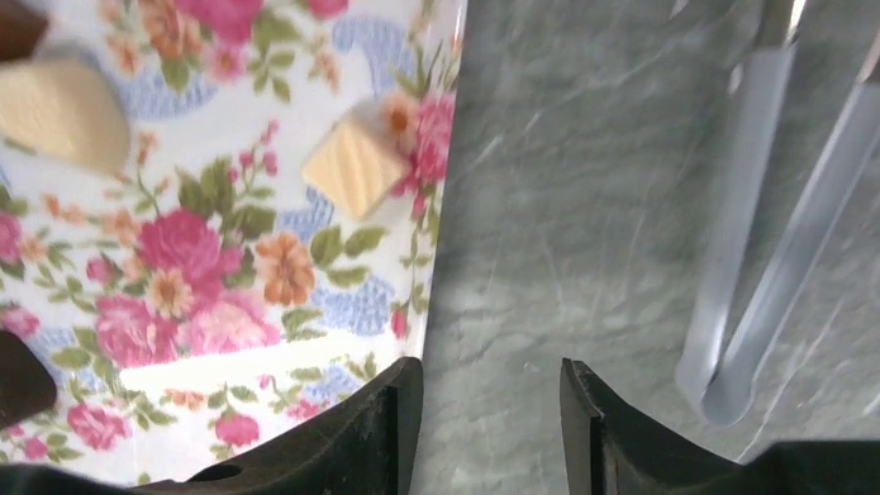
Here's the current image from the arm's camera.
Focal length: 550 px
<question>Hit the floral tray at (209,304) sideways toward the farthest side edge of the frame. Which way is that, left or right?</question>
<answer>Right</answer>
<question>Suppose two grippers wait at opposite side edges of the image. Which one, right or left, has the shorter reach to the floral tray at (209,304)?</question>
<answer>Left</answer>
